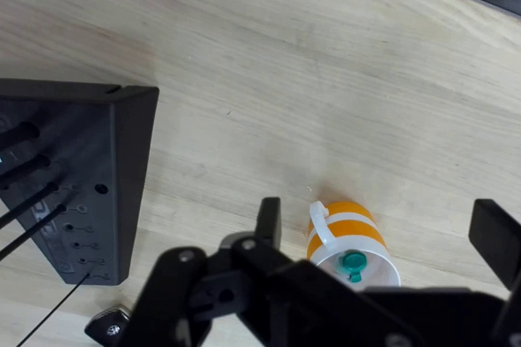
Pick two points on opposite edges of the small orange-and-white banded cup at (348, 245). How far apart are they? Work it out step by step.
Physical size ≈ 6.4 cm
Edge pixels: (307, 245), (386, 245)
Apparent size = 386 - 307 = 79 px
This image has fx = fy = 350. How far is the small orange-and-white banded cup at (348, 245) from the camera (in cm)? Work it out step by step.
Depth = focal length · physical size / apparent size = 350 · 6.4 / 79 = 28.4 cm
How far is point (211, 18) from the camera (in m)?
0.271
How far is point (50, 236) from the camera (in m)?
0.314
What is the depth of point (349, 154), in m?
0.317
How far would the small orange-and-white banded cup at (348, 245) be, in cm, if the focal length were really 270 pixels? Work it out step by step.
Depth = focal length · physical size / apparent size = 270 · 6.4 / 79 = 21.9 cm
